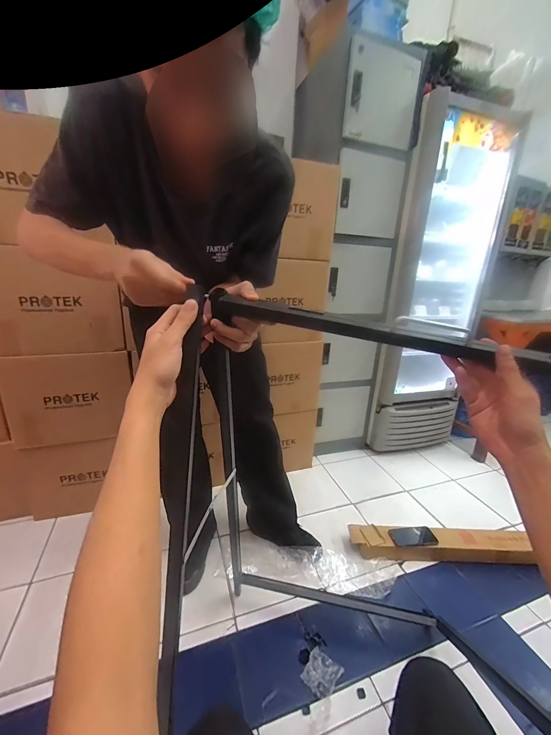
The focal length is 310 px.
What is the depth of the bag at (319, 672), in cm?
77.4
